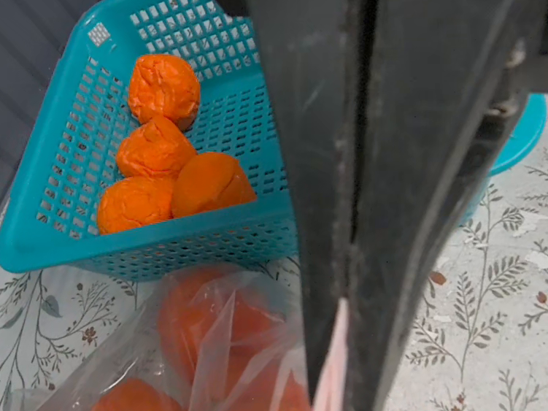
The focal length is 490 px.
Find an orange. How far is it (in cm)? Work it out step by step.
Position in the image: (163, 89)
Endpoints: (129, 84), (200, 96)
Apparent size = √((200 − 129)² + (96 − 84)²) = 72 px
Physical size ≈ 6.6 cm
Distance = focal length × physical size ÷ apparent size = 490 × 6.6 ÷ 72 = 44.9 cm
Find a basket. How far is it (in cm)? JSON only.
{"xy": [163, 16], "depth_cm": 45.4}
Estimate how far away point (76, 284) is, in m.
0.445
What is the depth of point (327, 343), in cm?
8.2
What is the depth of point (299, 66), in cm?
7.9
